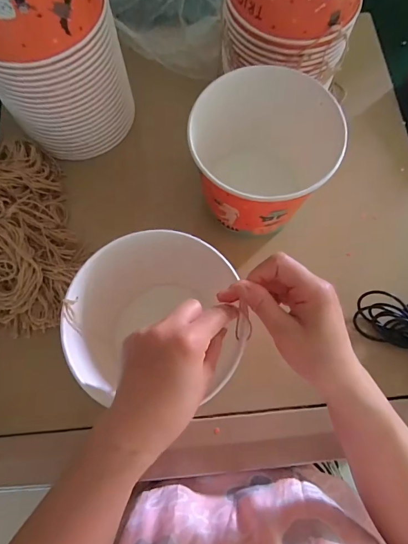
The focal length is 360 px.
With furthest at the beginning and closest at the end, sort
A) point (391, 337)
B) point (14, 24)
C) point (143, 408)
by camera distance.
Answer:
point (391, 337), point (14, 24), point (143, 408)

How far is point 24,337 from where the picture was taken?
0.443 metres

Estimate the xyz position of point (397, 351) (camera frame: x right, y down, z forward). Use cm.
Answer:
(23.3, 9.5, 43.8)

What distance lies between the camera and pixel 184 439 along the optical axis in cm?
46.9

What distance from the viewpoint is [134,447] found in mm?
257

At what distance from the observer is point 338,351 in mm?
277

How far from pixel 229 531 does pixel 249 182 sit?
377 millimetres

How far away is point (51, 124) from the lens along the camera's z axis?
447 mm

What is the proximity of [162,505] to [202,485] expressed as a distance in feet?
0.226

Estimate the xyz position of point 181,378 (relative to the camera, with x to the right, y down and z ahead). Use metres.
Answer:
(-0.016, 0.076, 0.257)

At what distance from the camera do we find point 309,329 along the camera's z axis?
0.908 feet

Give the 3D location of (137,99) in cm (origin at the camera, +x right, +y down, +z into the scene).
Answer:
(-10.9, -28.0, 59.6)

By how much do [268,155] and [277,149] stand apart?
0.012 metres

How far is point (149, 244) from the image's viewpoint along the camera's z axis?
14.22 inches

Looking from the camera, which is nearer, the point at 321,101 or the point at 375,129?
the point at 321,101

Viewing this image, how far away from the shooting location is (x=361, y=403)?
0.281 meters

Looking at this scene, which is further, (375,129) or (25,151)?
(375,129)

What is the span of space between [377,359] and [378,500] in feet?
0.561

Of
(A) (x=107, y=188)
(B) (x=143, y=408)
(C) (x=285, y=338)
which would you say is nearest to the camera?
(B) (x=143, y=408)

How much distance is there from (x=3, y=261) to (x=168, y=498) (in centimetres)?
32.2

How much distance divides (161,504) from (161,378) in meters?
0.201

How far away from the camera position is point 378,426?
287 millimetres

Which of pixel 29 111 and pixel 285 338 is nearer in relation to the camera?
pixel 285 338
